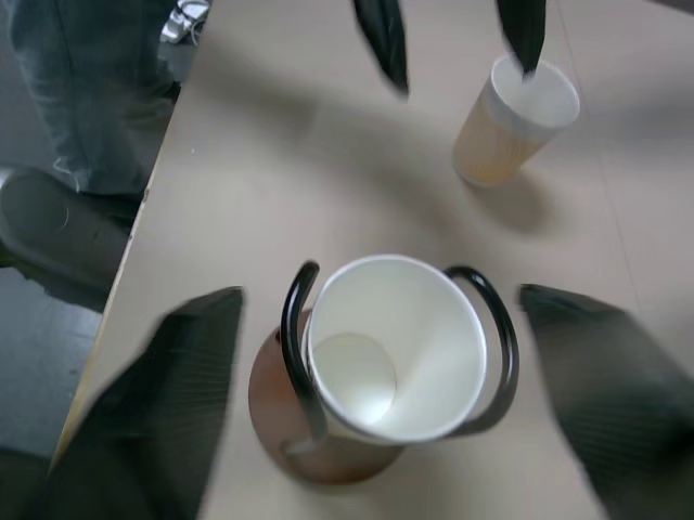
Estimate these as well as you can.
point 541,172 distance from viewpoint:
40 cm
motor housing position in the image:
no motor housing in view
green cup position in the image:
not found
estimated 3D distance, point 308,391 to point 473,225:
24 cm
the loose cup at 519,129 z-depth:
30 cm
